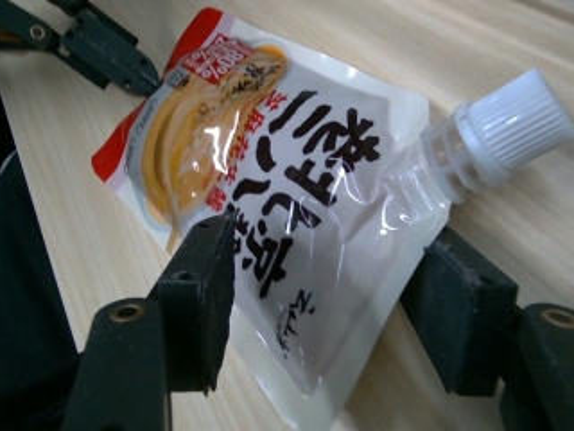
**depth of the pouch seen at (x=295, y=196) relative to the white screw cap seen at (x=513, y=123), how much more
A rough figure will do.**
3 centimetres farther.

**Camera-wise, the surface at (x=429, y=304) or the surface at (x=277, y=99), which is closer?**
Going with the surface at (x=429, y=304).

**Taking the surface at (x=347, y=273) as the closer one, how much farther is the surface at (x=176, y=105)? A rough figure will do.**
Around 4 centimetres deeper.

